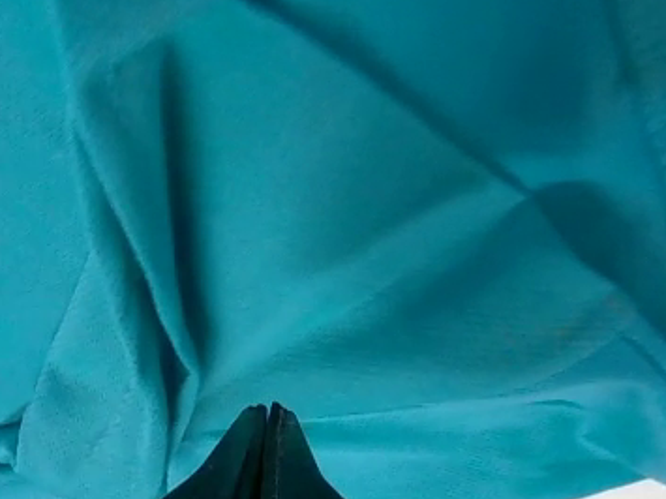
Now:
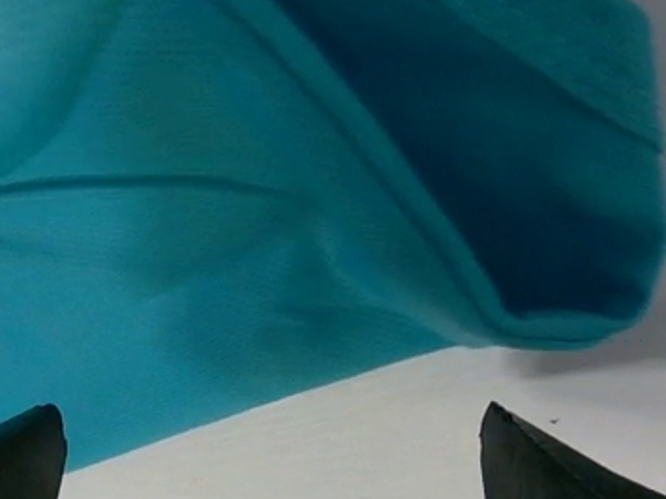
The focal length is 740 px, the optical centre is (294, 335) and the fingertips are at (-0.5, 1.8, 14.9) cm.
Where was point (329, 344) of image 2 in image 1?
[562, 483]
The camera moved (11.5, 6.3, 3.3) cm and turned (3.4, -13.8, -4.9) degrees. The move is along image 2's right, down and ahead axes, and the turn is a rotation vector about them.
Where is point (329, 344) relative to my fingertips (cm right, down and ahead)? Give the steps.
In image 1: (562, 483)
Lens distortion: small
With the camera's turn undone = (562, 483) rotated by (-3.4, 13.8, 4.9) degrees = (775, 586)
Disparity in x = 775 - 329 = 446 px
Pixels from centre = 775 - 294 = 481 px
Depth = (focal length * move right - pixels from centre * move ahead) / disparity = (740 * 11.5 - 481 * 3.3) / 446 = (8510 - 1587.3) / 446 = 6922.7 / 446 = 15.5 cm
Right of the camera = (x - centre x) * depth / focal length = (329 - 294) * 15.5 / 740 = 0.7 cm
Down from the camera = (y - centre y) * depth / focal length = (344 - 335) * 15.5 / 740 = 0.2 cm
Offset = (right, down, depth) - fingertips = (0.7, 0.2, 15.5) - (-0.5, 1.8, 14.9) = (1.2, -1.6, 0.6) cm
Would the fingertips close on that exact spot? no
